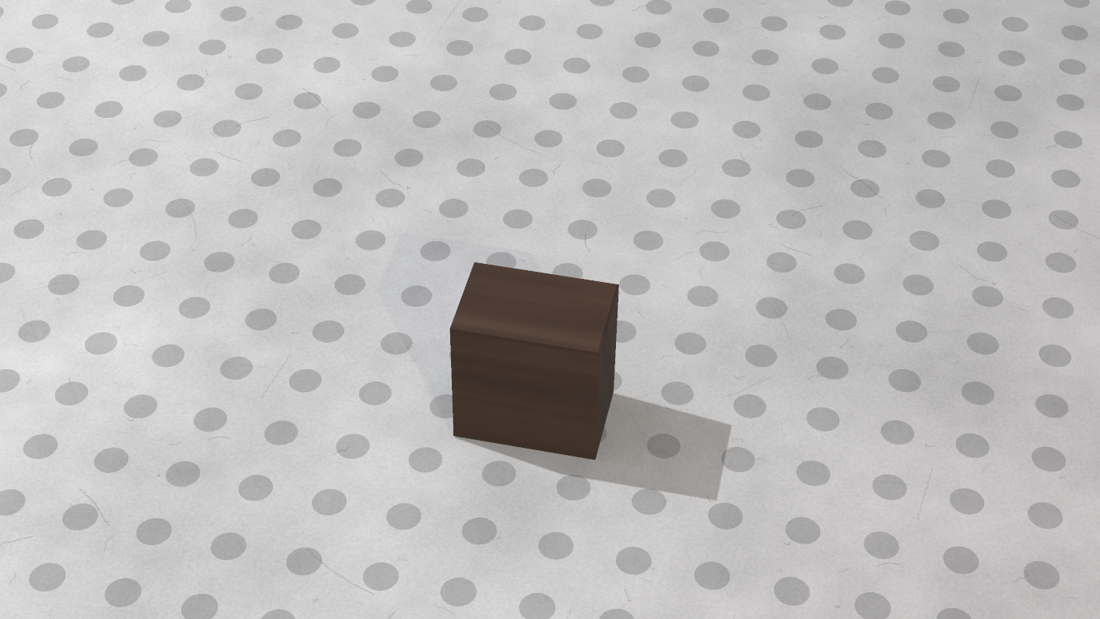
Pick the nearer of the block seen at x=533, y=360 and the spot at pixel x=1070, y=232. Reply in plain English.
The closer one is the block seen at x=533, y=360.
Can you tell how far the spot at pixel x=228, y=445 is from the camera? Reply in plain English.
Roughly 544mm.
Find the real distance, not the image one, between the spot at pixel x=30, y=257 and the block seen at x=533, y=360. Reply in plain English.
About 184mm, straight-line.
